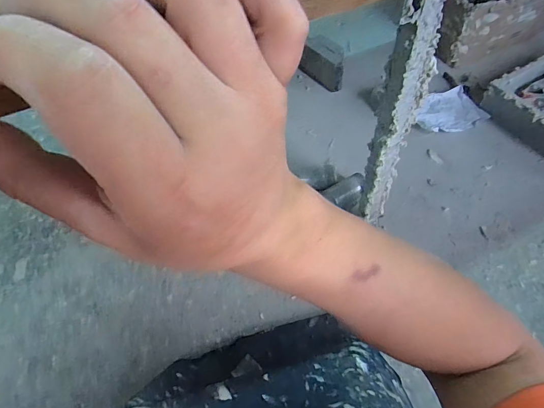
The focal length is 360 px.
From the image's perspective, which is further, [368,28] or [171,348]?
[368,28]

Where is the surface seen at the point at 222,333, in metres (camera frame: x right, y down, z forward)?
(-0.125, 0.328, 0.932)

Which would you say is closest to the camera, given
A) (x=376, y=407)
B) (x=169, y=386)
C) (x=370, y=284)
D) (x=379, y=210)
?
(x=370, y=284)

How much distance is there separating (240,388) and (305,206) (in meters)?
0.612

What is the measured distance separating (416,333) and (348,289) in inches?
2.76

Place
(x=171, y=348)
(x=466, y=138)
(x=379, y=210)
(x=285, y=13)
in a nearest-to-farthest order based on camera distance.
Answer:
1. (x=285, y=13)
2. (x=171, y=348)
3. (x=379, y=210)
4. (x=466, y=138)

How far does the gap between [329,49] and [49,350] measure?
1.337 m

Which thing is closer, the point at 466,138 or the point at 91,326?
the point at 91,326

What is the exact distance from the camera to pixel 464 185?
1.152 metres

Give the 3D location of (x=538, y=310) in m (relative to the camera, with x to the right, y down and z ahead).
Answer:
(0.698, 0.279, 0.921)

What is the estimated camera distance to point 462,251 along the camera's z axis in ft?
3.373

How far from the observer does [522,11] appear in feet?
4.633

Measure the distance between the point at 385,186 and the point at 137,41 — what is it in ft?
2.932

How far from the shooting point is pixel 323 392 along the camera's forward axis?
0.668 m

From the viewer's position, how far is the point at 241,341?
2.925 ft

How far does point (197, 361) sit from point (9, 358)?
0.478 m

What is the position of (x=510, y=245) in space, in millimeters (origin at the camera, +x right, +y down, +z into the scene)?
(710, 122, 1042)

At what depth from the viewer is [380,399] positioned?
2.055ft

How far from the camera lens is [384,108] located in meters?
0.707

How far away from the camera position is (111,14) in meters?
0.094

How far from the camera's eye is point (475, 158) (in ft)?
3.996

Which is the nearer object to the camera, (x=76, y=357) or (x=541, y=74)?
(x=76, y=357)

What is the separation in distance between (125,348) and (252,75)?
97.7 centimetres
